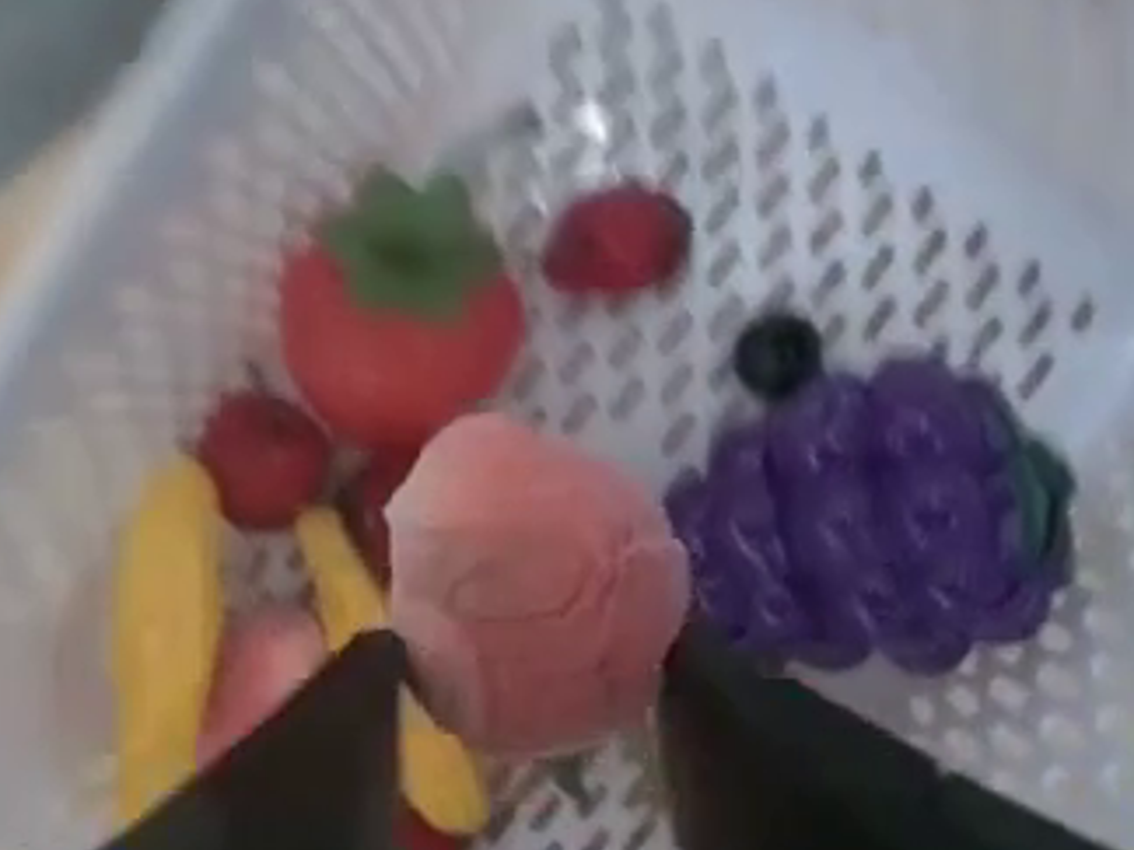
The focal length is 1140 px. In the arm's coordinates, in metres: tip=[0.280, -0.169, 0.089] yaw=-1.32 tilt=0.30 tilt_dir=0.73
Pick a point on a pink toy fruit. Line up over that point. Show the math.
Pink toy fruit: pixel (533, 578)
Where the gripper would land: (533, 667)
Offset right in the image: about 0.001 m
Offset up in the image: about 0.011 m
Image right, in the arm's axes = (cos(yaw), sin(yaw)) = (cos(-1.32), sin(-1.32)) = (0.248, -0.969)
Image up, in the arm's axes = (-sin(yaw), cos(yaw)) = (0.969, 0.248)
Move = offset right * image right + offset up * image up = 0.001 * (0.248, -0.969) + 0.011 * (0.969, 0.248) = (0.011, 0.002) m
Target = tip + move = (0.280, -0.169) + (0.011, 0.002) = (0.291, -0.167) m
Length of the move = sqrt(0.011^2 + 0.002^2) = 0.011 m
Lined up before moving (within 0.02 m)? 0.011 < 0.02, so yes
